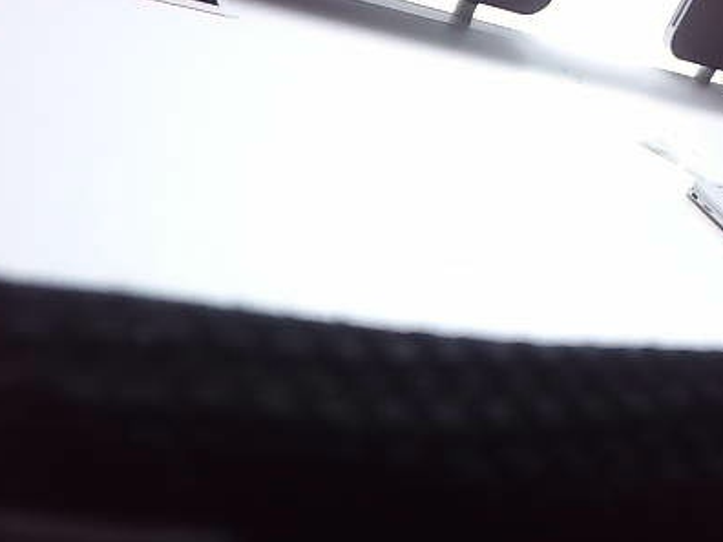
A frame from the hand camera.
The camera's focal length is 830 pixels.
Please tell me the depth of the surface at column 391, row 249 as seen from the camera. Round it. 51 cm
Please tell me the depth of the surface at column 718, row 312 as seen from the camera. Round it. 58 cm
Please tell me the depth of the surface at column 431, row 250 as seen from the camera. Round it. 52 cm
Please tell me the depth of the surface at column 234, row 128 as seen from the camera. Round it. 56 cm
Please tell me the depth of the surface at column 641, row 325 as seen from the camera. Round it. 53 cm
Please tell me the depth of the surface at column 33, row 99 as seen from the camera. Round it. 51 cm
